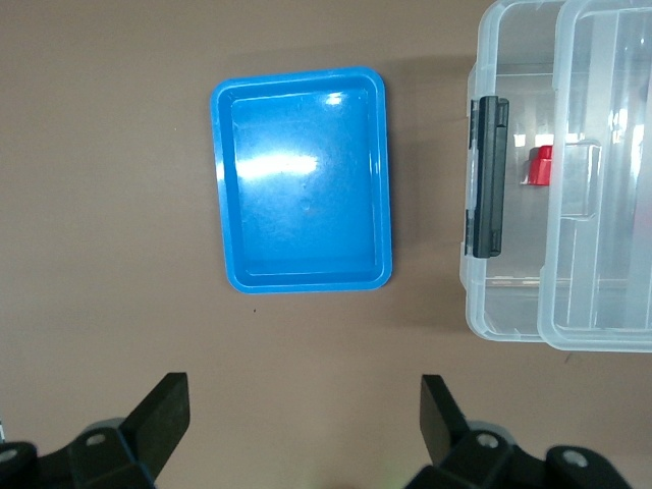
Query: Looking at the blue tray at (x=231, y=183), how wide is it? (Unit: centimetres) Roughly is fine. Reply in plain English.
Result: The real width of the blue tray at (x=231, y=183) is roughly 27 cm.
Query: i need the depth for the latch at (x=489, y=175)
(Unit: centimetres) Roughly is fine. Reply in plain English.
Result: The latch at (x=489, y=175) lies at roughly 44 cm from the camera.
